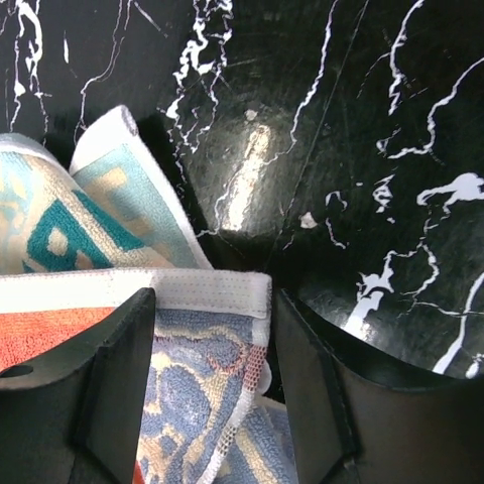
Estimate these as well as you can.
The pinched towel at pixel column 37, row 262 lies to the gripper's left.
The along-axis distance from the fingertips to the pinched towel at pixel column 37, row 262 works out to 3 centimetres.
